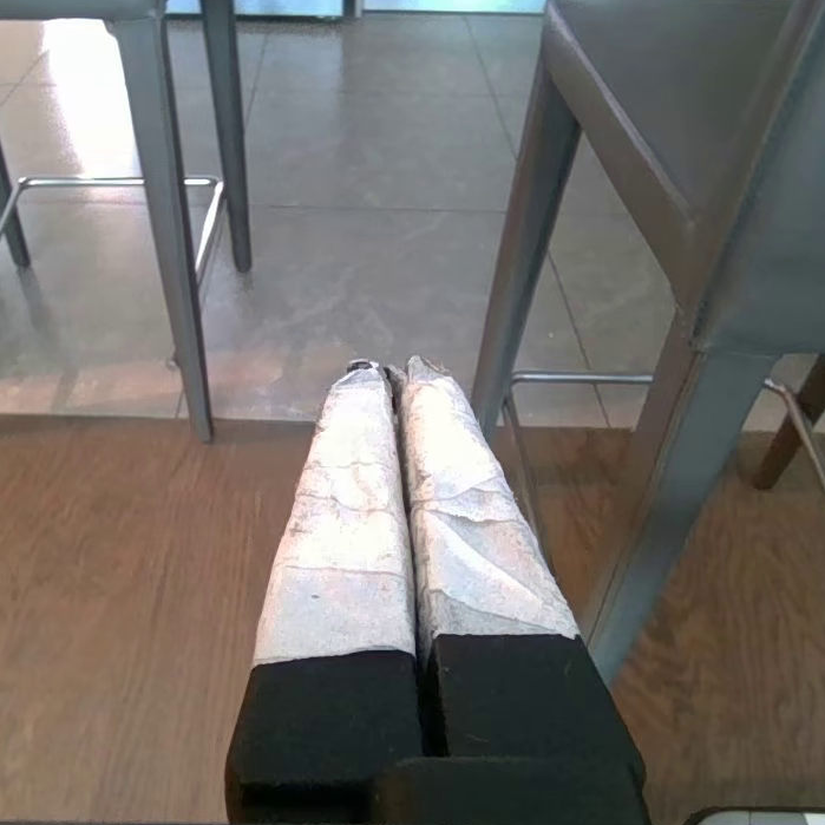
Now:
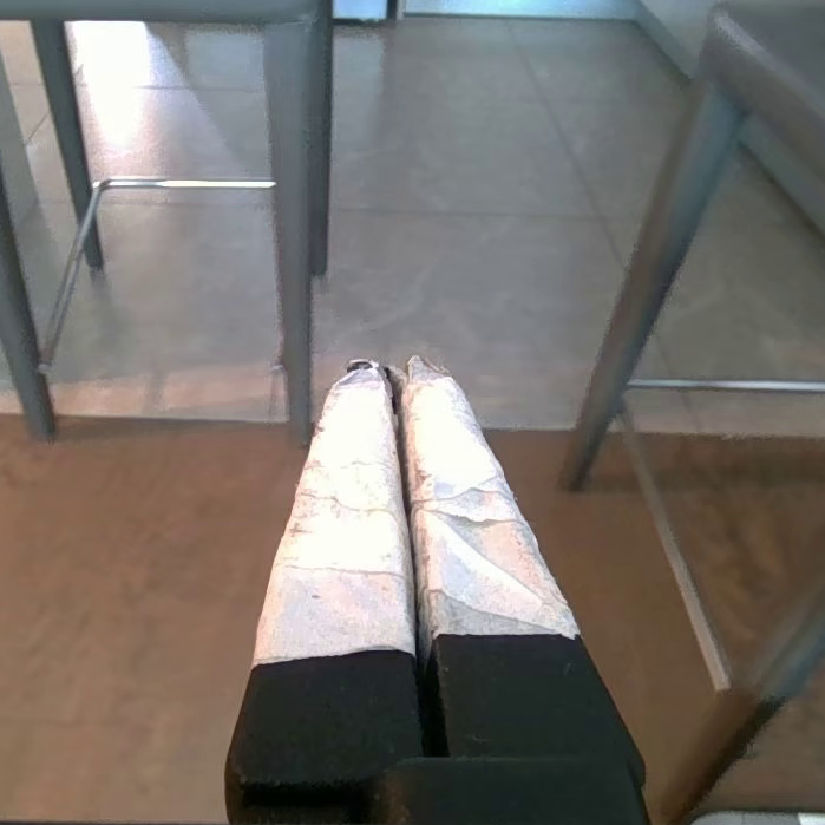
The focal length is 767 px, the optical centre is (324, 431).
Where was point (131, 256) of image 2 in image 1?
[58, 254]
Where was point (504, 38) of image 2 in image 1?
[459, 35]
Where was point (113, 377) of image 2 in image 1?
[26, 374]
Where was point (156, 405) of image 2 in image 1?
[65, 402]
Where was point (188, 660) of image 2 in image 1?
[65, 653]
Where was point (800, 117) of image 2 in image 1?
[593, 107]
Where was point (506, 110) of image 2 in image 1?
[452, 106]
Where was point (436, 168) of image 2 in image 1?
[373, 165]
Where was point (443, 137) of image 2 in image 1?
[384, 134]
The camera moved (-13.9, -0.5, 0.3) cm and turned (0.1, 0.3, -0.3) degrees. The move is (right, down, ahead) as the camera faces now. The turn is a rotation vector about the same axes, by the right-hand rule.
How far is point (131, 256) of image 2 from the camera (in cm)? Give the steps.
Match in image 1: (58, 254)
Lens distortion: small
With the camera's turn undone = (58, 254) rotated by (-0.1, -0.3, 0.3) degrees = (55, 254)
Disparity in x = 55 - 131 = -76 px
Pixels from centre = 55 - 324 = -269 px
Depth = (focal length * move right - pixels from centre * move ahead) / disparity = (767 * (-13.9) - (-269) * 0.3) / (-76) = (-10661.3 - (-80.7)) / (-76) = -10580.6 / (-76) = 139.2 cm
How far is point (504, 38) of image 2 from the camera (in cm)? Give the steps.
Match in image 1: (459, 35)
Lens distortion: small
With the camera's turn undone = (459, 35) rotated by (-0.1, -0.3, 0.3) degrees = (457, 38)
Disparity in x = 457 - 504 = -47 px
Pixels from centre = 457 - 324 = 133 px
Depth = (focal length * move right - pixels from centre * move ahead) / disparity = (767 * (-13.9) - 133 * 0.3) / (-47) = (-10661.3 - 39.9) / (-47) = -10701.2 / (-47) = 227.7 cm
